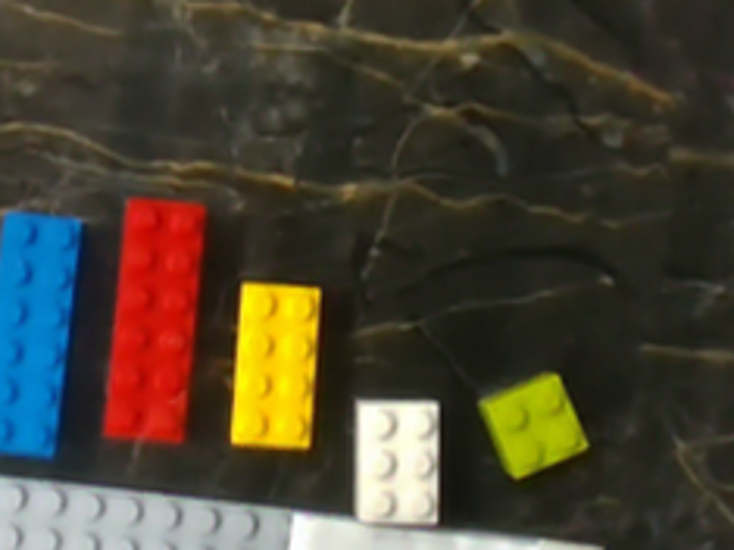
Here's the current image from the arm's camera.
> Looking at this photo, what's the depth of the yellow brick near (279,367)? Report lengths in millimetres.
286
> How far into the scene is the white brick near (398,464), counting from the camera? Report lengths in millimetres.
289
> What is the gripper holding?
Nothing that can be seen.
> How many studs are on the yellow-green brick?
Four studs.
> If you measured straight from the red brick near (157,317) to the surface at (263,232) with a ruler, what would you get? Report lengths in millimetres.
29
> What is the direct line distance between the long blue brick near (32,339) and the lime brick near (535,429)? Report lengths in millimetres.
104
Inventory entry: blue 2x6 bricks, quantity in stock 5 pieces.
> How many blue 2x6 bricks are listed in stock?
The inventory lists 5 pieces in stock.
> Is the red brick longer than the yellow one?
Yes, the red brick is longer than the yellow one.
